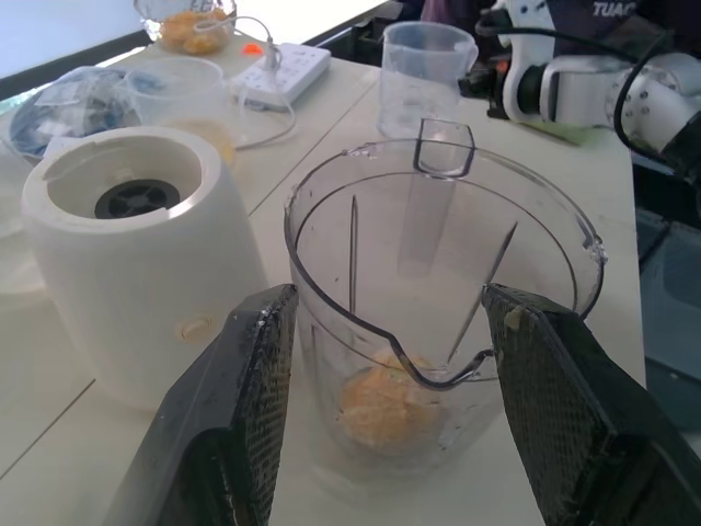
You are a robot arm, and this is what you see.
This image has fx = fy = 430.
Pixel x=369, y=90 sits 66.4 cm from the camera.
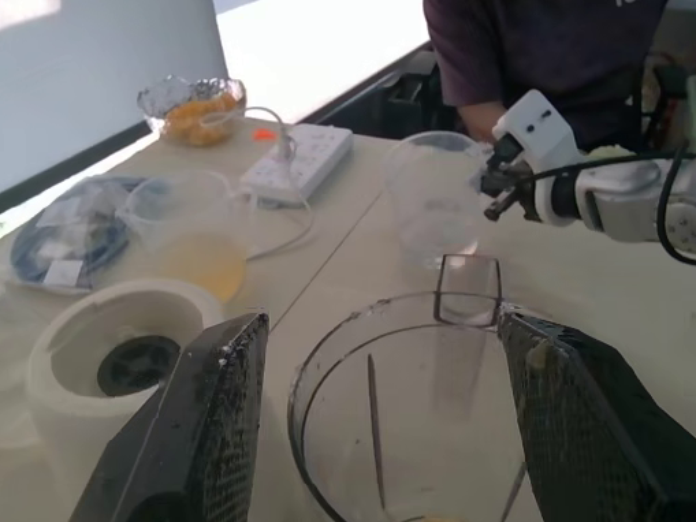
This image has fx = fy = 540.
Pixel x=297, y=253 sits 57.9 cm from the camera.
